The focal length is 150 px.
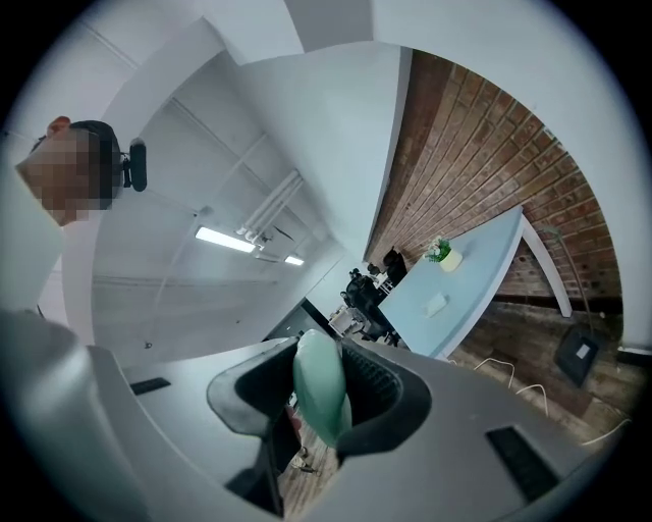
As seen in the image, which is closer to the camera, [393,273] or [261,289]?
[393,273]

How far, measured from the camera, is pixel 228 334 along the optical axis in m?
4.355

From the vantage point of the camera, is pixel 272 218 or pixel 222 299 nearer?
pixel 272 218

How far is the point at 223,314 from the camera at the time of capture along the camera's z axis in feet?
13.570

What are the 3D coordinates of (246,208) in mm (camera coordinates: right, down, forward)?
(-1279, -906, 2330)

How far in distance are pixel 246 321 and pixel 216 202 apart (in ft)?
14.911

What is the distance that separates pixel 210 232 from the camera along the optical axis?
1755 millimetres

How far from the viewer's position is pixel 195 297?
2872 mm

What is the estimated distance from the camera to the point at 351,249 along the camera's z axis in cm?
449.0

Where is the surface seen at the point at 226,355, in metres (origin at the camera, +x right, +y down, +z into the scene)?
(-0.050, 0.048, 0.065)

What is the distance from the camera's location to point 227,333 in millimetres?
4327

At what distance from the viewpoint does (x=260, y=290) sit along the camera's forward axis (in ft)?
17.510

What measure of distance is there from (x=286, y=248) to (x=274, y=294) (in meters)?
2.802

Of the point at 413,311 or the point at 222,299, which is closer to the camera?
the point at 413,311

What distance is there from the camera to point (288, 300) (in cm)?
558.4

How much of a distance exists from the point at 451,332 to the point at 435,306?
7.42 inches

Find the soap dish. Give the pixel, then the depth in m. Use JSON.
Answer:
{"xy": [435, 303], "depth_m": 0.587}

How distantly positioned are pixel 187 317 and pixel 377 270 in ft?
15.541
